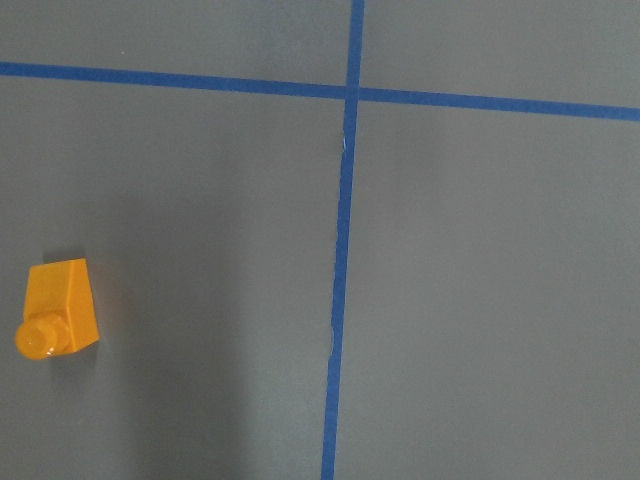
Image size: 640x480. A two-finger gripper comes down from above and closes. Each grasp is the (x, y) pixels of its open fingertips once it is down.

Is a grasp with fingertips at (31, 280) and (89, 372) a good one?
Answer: No

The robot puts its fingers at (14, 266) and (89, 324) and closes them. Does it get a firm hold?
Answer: No

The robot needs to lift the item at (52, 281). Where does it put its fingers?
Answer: [[5, 339], [109, 288]]

